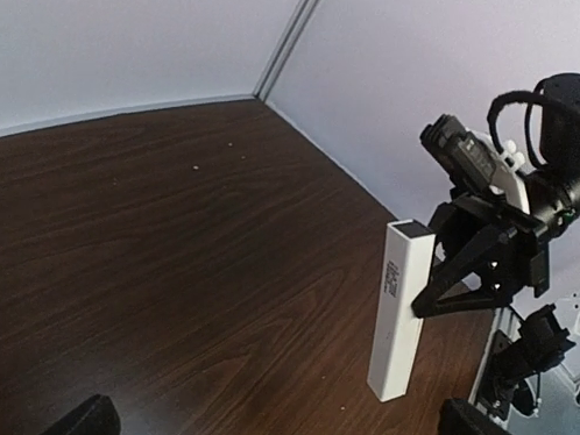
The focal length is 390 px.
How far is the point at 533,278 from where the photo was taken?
9.35 inches

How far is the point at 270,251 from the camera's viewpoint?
53.1cm

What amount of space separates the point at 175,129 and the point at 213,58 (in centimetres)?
19.5

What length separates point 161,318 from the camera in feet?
1.245

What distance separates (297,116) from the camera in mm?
907

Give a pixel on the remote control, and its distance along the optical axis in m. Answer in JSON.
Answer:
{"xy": [400, 307], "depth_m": 0.255}

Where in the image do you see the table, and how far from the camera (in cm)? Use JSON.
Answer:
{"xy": [124, 255], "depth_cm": 41.1}

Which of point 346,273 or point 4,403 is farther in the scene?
point 346,273

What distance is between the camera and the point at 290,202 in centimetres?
63.4

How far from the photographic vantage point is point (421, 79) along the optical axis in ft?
2.359

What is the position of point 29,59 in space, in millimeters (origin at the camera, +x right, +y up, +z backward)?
(-357, 220, -429)

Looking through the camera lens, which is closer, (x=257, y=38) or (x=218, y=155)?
(x=218, y=155)

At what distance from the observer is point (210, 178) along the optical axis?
58.1cm

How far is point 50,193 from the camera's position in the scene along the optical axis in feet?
1.365

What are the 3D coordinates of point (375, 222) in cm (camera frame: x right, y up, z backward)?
(15.9, -1.0, -71.7)

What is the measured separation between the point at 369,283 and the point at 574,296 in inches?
12.75

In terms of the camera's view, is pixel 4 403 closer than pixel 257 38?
Yes

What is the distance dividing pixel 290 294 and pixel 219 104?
455 mm

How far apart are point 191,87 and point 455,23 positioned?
0.535 metres
